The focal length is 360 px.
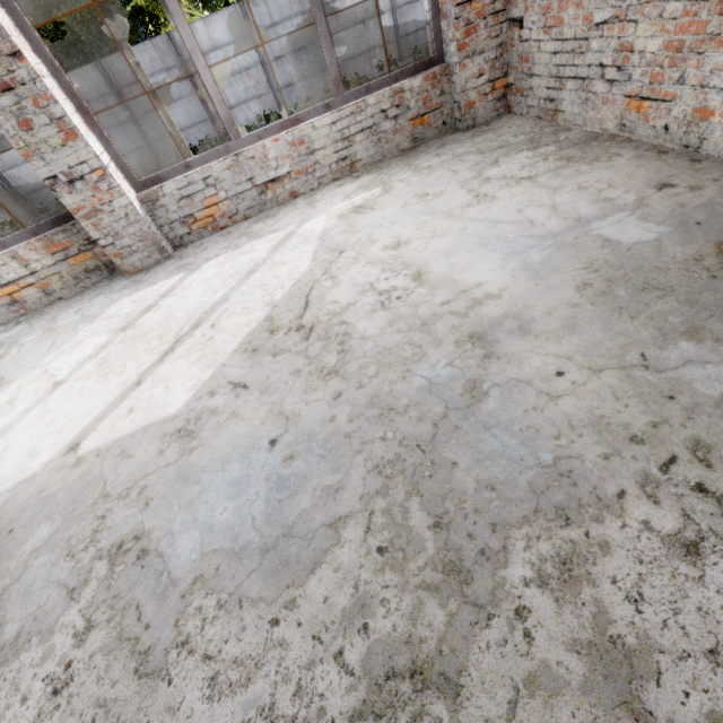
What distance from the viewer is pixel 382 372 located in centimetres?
212

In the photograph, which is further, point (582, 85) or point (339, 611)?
point (582, 85)

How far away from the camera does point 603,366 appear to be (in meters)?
1.74

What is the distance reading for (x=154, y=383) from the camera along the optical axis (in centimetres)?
271

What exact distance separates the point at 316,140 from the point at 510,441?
4.14 metres

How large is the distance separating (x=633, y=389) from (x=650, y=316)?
50 centimetres

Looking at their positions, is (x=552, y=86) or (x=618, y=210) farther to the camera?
(x=552, y=86)

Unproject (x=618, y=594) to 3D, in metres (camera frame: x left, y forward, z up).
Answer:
(-0.83, 1.17, -0.75)

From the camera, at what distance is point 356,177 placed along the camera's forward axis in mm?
4488

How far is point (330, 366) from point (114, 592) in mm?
1528

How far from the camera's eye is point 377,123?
14.2 feet

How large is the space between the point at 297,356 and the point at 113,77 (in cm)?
1827

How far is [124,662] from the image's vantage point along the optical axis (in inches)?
57.0

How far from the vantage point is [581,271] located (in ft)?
7.30

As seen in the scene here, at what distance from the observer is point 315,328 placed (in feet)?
8.55

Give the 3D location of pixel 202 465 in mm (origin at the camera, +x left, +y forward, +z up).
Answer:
(890, 2027, -586)

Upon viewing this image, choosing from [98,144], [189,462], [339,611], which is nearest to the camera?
[339,611]

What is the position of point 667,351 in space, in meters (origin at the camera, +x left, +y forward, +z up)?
(-1.43, 1.70, 0.05)

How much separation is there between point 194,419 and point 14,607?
46.2 inches

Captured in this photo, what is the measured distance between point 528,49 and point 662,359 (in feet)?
12.9

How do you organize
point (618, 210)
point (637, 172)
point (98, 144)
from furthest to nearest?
point (98, 144) → point (637, 172) → point (618, 210)

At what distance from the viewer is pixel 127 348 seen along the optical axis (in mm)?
3193

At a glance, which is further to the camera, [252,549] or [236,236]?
[236,236]
